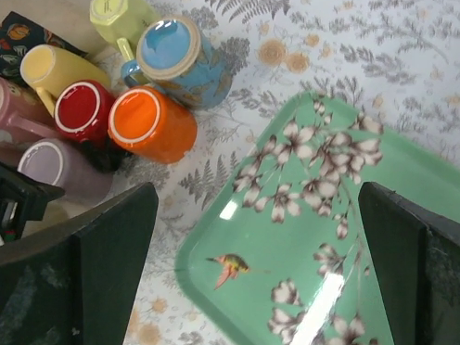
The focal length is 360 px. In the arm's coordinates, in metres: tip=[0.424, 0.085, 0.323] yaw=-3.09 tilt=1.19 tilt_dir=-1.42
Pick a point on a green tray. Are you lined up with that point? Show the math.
Green tray: pixel (296, 297)
Going straight down, the gripper lands at: (320, 236)
Error right in the image ≈ -0.032 m
Error up in the image ≈ -0.067 m
Image right, in the arm's axes = (cos(yaw), sin(yaw)) = (cos(-3.09), sin(-3.09)) = (-0.999, -0.052)
Image up, in the arm's axes = (-sin(yaw), cos(yaw)) = (0.052, -0.999)
Move = error right × image right + error up × image up = -0.032 × (-0.999, -0.052) + (-0.067) × (0.052, -0.999) = (0.028, 0.069) m
Goal = tip + move = (0.424, 0.085) + (0.028, 0.069) = (0.452, 0.154) m
Distance to move = √(0.028² + 0.069²) = 0.074 m
Lined up (within 0.02 m)? 0.074 ≥ 0.02, so no
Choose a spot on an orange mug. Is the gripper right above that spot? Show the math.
Orange mug: pixel (151, 127)
Going straight down, the gripper lands at: (320, 236)
Error right in the image ≈ -0.185 m
Error up in the image ≈ 0.126 m
Image right, in the arm's axes = (cos(yaw), sin(yaw)) = (cos(-3.09), sin(-3.09)) = (-0.999, -0.052)
Image up, in the arm's axes = (-sin(yaw), cos(yaw)) = (0.052, -0.999)
Move = error right × image right + error up × image up = -0.185 × (-0.999, -0.052) + 0.126 × (0.052, -0.999) = (0.191, -0.116) m
Goal = tip + move = (0.424, 0.085) + (0.191, -0.116) = (0.615, -0.031) m
Distance to move = √(0.191² + (-0.116)²) = 0.223 m
Lined up (within 0.02 m)? 0.223 ≥ 0.02, so no
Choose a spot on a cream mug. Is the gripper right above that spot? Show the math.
Cream mug: pixel (50, 68)
Going straight down, the gripper lands at: (320, 236)
Error right in the image ≈ -0.331 m
Error up in the image ≈ 0.217 m
Image right, in the arm's axes = (cos(yaw), sin(yaw)) = (cos(-3.09), sin(-3.09)) = (-0.999, -0.052)
Image up, in the arm's axes = (-sin(yaw), cos(yaw)) = (0.052, -0.999)
Move = error right × image right + error up × image up = -0.331 × (-0.999, -0.052) + 0.217 × (0.052, -0.999) = (0.342, -0.200) m
Goal = tip + move = (0.424, 0.085) + (0.342, -0.200) = (0.766, -0.115) m
Distance to move = √(0.342² + (-0.200)²) = 0.396 m
Lined up (within 0.02 m)? 0.396 ≥ 0.02, so no
